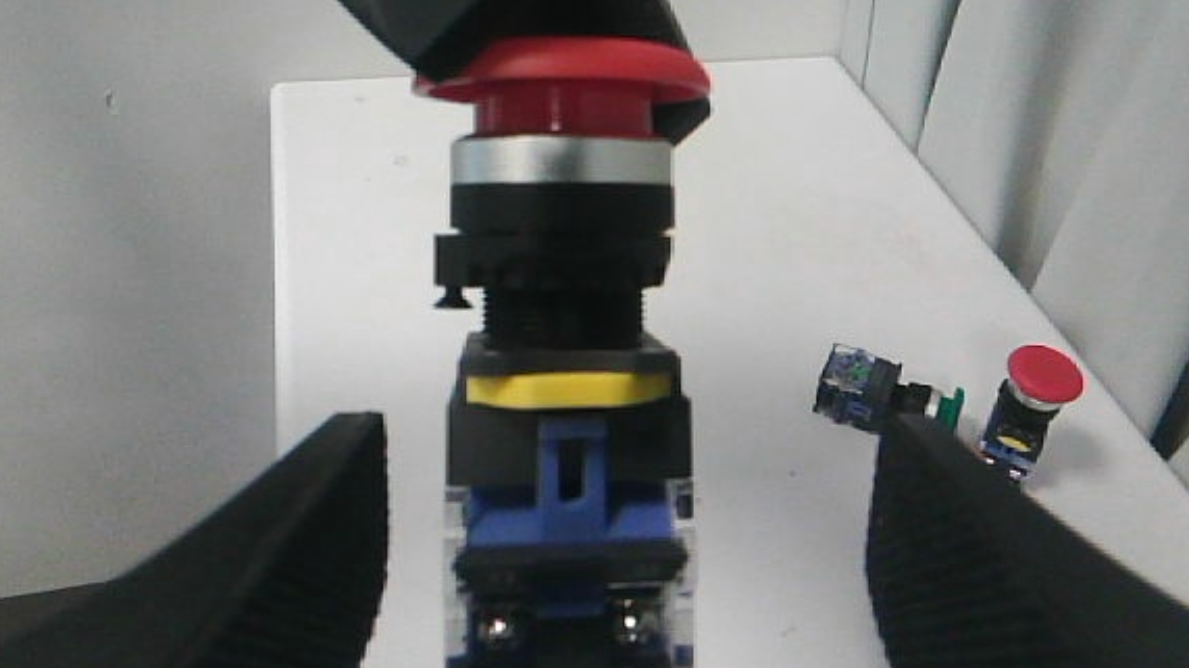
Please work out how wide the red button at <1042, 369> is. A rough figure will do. 0.04 m
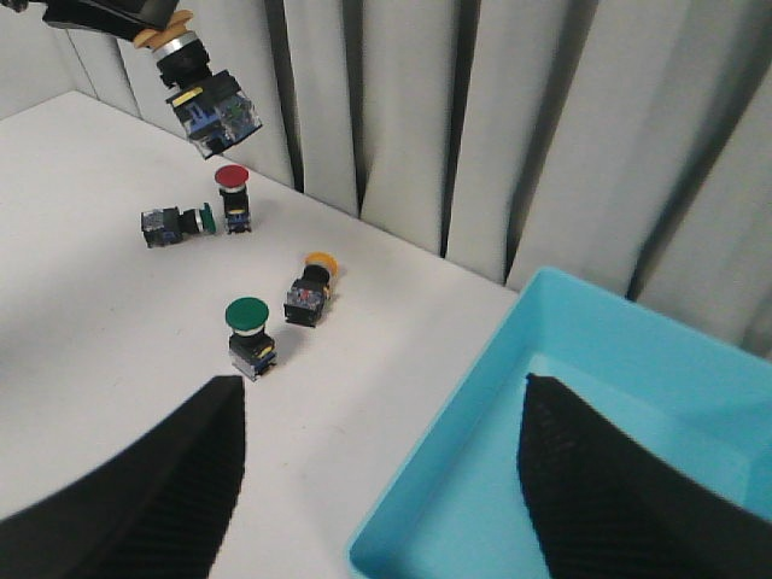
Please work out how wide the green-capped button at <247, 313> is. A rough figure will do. 0.04 m
